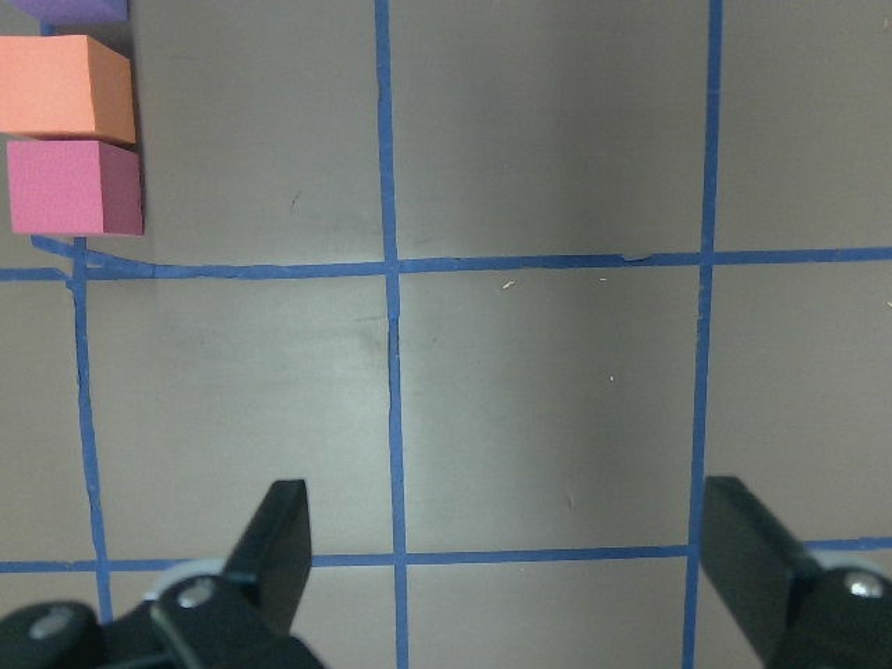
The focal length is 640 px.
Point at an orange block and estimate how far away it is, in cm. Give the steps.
Pixel: (66, 87)
Edges: (67, 36), (67, 137)
Size in pixels = 137 - 36 = 101 px
Real size ≈ 6.4 cm
Depth = focal length × real size / size in pixels = 640 × 6.4 / 101 = 40.6 cm
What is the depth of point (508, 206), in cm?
48.9
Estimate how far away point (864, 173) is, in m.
0.496
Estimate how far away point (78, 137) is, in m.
0.442
